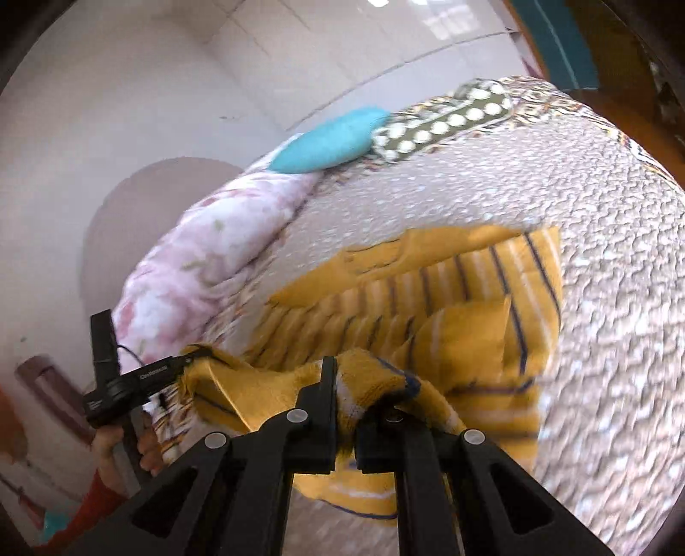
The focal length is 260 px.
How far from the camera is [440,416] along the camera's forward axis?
7.9 centimetres

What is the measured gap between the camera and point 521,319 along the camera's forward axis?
0.181 metres

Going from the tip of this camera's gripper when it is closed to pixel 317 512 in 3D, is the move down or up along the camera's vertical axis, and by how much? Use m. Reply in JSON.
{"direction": "down", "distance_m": 0.170}

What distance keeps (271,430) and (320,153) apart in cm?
80.3

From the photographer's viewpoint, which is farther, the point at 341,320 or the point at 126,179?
the point at 126,179

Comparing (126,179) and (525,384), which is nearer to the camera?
(525,384)

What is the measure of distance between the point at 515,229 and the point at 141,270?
0.823 metres

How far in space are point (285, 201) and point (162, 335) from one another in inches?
21.04

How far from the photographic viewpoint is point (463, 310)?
0.192 m

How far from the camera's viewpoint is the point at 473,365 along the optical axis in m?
0.173

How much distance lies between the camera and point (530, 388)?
153mm

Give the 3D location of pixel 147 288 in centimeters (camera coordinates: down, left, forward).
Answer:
(-1.3, 50.2, 55.8)

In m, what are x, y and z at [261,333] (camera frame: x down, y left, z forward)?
(0.065, 0.126, 0.415)

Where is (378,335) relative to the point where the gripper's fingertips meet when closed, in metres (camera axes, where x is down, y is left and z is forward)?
(0.010, -0.042, 0.154)

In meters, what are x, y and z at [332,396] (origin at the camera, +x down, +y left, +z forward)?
(0.038, 0.002, 0.091)

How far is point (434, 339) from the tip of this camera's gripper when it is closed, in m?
0.093

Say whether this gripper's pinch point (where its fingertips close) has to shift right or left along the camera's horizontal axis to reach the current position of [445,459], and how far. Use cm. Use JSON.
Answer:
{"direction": "right", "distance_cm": 3.0}

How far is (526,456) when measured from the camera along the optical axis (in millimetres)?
123

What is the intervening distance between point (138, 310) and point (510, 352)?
75.4 centimetres

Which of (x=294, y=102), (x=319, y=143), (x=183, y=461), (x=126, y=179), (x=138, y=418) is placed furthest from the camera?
(x=294, y=102)

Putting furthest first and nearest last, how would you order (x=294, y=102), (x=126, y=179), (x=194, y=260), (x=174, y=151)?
(x=294, y=102) → (x=174, y=151) → (x=126, y=179) → (x=194, y=260)

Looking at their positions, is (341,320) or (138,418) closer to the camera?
(138,418)

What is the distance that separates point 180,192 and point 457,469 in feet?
5.744

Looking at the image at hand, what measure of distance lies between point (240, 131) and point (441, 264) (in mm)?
2131

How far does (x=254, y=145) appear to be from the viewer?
1847 mm

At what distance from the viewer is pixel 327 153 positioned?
72.3 centimetres

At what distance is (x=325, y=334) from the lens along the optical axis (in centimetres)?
33.1
